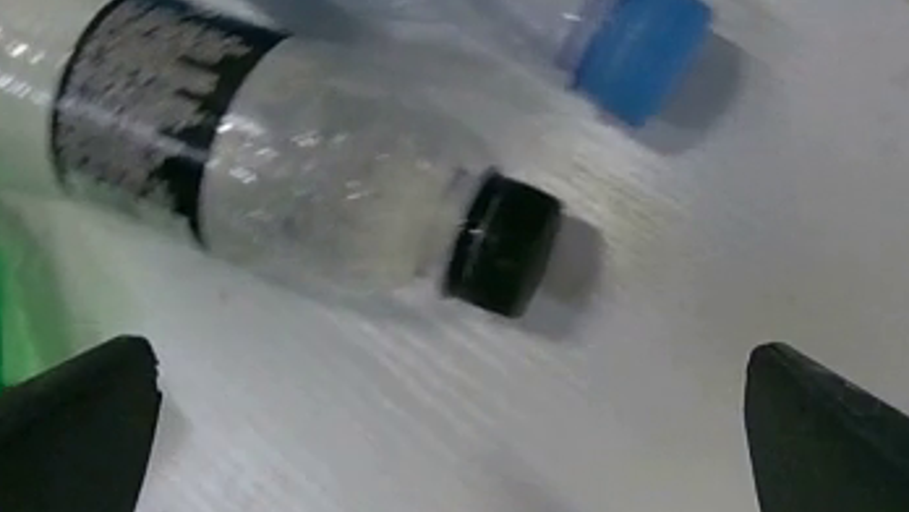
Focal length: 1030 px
Am I, at my fingertips, closer than 18 cm to the black cap @ 505,244?
Answer:
yes
